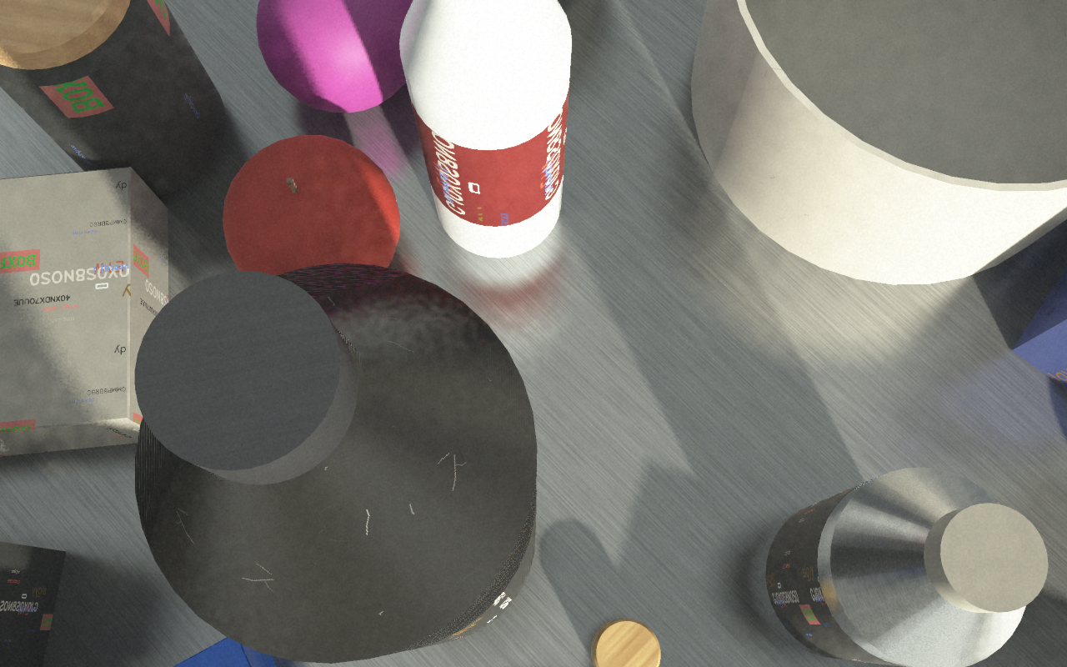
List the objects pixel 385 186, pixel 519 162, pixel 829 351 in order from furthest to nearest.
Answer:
pixel 829 351 → pixel 385 186 → pixel 519 162

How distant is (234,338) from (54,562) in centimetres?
34.1

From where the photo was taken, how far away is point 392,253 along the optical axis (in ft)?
1.48

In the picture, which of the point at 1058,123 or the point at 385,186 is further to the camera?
the point at 1058,123

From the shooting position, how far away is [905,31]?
1.684ft

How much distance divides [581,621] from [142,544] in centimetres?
19.3

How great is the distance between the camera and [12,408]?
41.7 cm

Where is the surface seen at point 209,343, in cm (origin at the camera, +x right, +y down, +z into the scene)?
(-4.8, 0.1, 15.3)

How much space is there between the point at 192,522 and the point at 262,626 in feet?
0.10

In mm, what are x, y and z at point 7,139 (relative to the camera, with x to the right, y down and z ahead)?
(-255, -94, 502)

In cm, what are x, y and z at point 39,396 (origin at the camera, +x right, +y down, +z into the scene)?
(-19.9, 2.5, 41.8)

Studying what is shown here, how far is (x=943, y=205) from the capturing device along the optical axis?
15.34 inches

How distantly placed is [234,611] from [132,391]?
242 mm

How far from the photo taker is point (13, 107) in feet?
1.66

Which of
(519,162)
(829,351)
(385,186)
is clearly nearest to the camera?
(519,162)

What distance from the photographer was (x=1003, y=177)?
0.49 metres

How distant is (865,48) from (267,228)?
0.992ft

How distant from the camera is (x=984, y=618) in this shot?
12.18 inches

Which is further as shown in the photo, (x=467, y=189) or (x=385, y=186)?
(x=385, y=186)

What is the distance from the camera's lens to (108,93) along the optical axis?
15.86 inches

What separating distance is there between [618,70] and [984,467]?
25.2 cm

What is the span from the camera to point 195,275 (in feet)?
1.59

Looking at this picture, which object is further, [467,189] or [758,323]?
[758,323]
